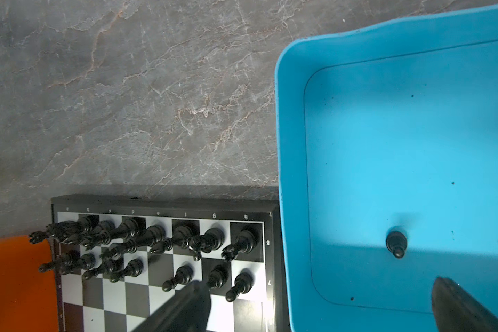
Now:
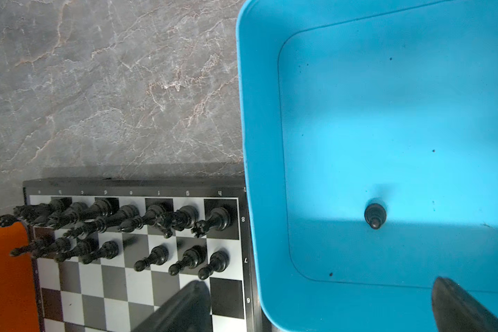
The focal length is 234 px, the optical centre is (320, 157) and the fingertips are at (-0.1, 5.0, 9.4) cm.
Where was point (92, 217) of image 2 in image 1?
[121, 237]
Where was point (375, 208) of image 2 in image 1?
[397, 236]
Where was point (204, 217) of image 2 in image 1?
[230, 240]
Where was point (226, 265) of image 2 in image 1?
[251, 287]
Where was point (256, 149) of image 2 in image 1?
[287, 176]
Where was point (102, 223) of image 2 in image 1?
[133, 243]
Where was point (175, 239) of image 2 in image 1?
[200, 260]
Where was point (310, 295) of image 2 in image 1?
[333, 320]
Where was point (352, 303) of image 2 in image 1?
[376, 329]
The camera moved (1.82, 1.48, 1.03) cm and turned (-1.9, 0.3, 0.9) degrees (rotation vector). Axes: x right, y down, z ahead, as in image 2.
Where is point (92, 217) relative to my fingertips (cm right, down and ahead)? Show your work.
Match in image 1: (121, 237)
Lens distortion: small
Without the rotation = (121, 237) rotated by (1.9, -0.3, -0.9) degrees = (122, 232)
Disparity in x = 122 - 92 = 30 px
Pixels from centre = 122 - 320 = -198 px
Depth = (focal length · move right - pixels from centre · move ahead) / disparity = (234 · 1.82 - (-198) · 1.03) / 30 = (425.88 - (-203.94)) / 30 = 629.82 / 30 = 21.0 cm
Right of the camera ≈ -20.5 cm
Down from the camera ≈ 5.0 cm
Offset = (right, down, depth) - fingertips = (-20.5, 5.0, 21.0) - (-0.1, 5.0, 9.4) = (-20.4, 0.0, 11.6) cm
If I closed now, would that point be between the fingertips? no
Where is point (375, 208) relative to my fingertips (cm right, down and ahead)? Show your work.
Match in image 1: (397, 236)
Lens distortion: small
Without the rotation = (397, 236) rotated by (1.9, -0.3, -0.9) degrees = (396, 226)
Disparity in x = 396 - 375 = 21 px
Pixels from centre = 396 - 320 = 76 px
Depth = (focal length · move right - pixels from centre · move ahead) / disparity = (234 · 1.82 - 76 · 1.03) / 21 = (425.88 - 78.28) / 21 = 347.6 / 21 = 16.6 cm
Right of the camera ≈ 3.9 cm
Down from the camera ≈ 3.4 cm
Offset = (right, down, depth) - fingertips = (3.9, 3.4, 16.6) - (-0.1, 5.0, 9.4) = (4.0, -1.6, 7.2) cm
If I closed now, would that point be between the fingertips? no
